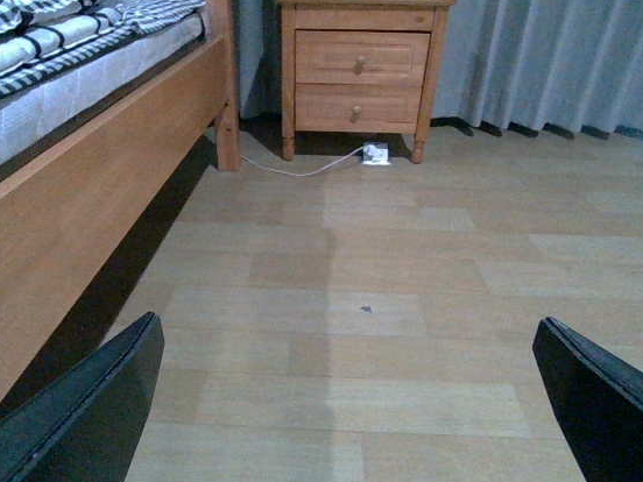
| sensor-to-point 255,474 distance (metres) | 0.599 |
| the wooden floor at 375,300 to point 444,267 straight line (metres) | 0.200 |
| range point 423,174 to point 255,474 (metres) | 1.047 |
